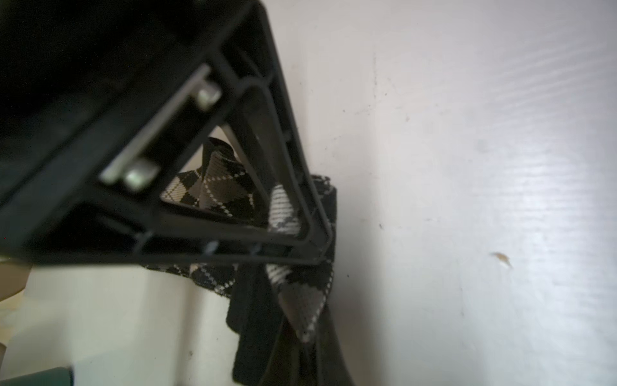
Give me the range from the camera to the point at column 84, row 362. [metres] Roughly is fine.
Approximately 0.22 m.

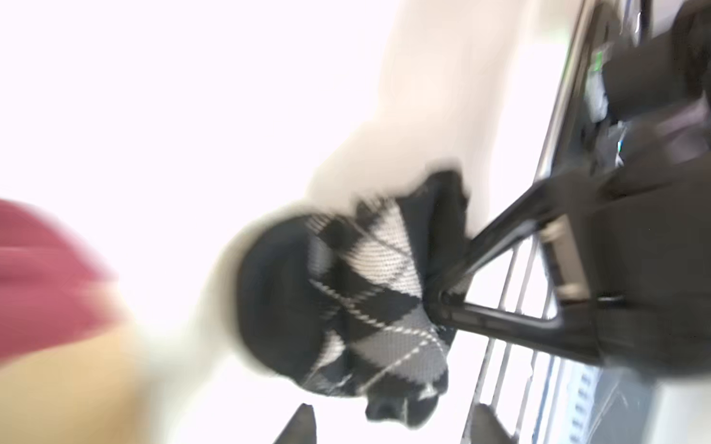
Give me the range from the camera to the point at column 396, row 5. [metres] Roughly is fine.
Approximately 0.20 m.

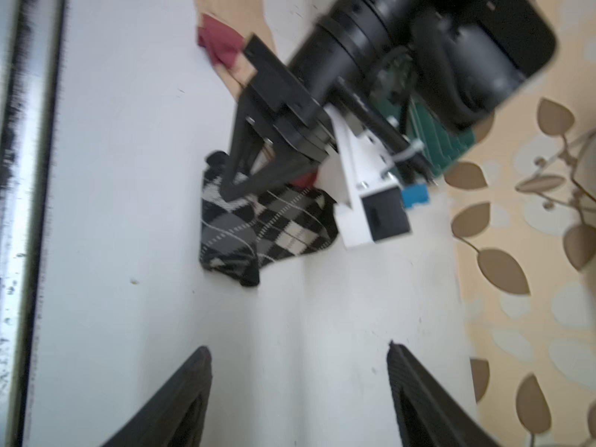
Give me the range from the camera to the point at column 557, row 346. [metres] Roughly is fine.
Approximately 0.49 m.

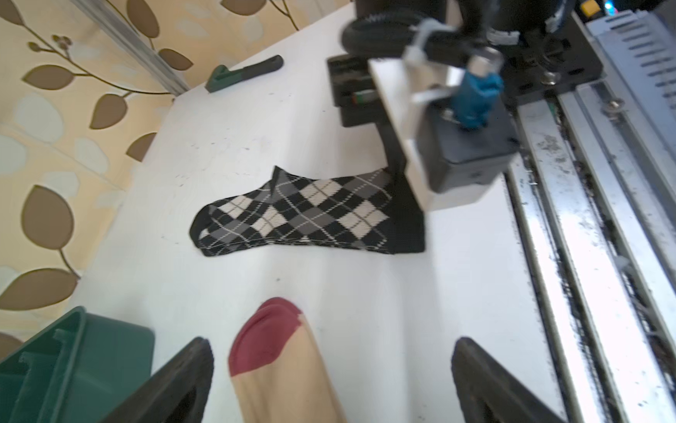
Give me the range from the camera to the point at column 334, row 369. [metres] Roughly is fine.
Approximately 0.21 m.

